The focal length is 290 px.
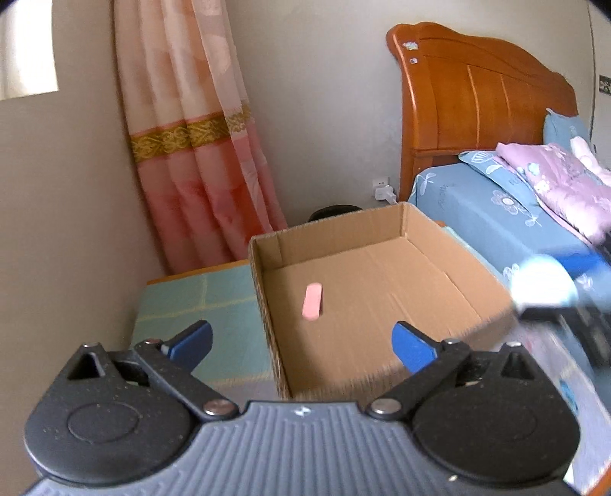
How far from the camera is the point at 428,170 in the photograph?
1.005m

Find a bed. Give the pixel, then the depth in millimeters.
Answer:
(497, 214), 734 millimeters

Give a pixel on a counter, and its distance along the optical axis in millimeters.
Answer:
[191, 301], 395 millimeters

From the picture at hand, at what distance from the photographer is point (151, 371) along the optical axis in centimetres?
7.2

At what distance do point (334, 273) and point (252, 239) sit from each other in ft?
0.410

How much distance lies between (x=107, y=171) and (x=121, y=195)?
67 millimetres

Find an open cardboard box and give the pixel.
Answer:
[382,282]

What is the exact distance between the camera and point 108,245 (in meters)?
0.386

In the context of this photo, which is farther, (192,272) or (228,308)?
(192,272)

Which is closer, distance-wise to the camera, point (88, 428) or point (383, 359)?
point (88, 428)

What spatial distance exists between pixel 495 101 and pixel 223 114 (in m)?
1.208

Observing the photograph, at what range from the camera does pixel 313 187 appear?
1.164 m

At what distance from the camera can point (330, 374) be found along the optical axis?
0.881ft

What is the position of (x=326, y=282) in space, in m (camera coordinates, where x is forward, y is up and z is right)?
(0.390, -0.036, 0.033)

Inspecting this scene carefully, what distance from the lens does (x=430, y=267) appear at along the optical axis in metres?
0.387

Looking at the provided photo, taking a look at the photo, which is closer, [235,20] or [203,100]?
[203,100]

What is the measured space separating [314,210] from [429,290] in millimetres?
912

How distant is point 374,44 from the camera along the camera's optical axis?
869mm

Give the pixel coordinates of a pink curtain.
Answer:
(199, 153)

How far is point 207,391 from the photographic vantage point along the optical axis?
0.067 metres

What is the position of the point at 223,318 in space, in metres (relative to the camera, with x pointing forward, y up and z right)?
(0.367, -0.084, -0.108)
